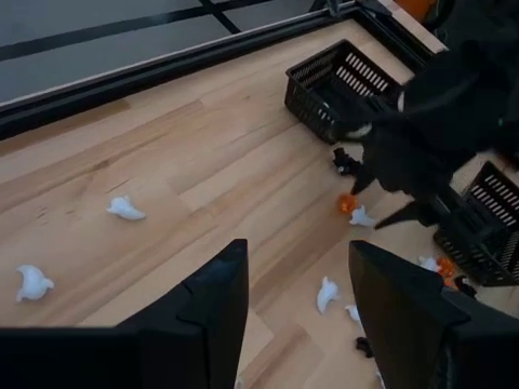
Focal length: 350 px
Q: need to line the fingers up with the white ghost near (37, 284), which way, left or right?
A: left
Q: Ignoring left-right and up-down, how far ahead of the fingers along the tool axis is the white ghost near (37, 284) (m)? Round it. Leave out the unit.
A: 0.13
